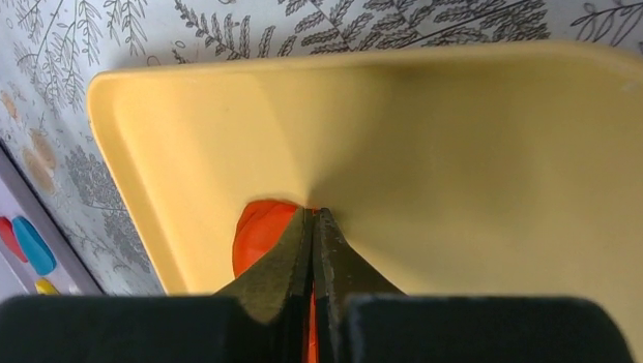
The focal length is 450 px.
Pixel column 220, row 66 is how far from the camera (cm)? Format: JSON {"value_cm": 14.1}
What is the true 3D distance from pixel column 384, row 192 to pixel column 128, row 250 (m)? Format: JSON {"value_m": 0.220}
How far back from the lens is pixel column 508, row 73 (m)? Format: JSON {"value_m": 0.093}
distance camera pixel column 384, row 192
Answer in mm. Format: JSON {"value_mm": 130}
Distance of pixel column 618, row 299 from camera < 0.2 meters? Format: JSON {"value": true}
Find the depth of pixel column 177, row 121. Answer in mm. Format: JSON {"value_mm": 175}
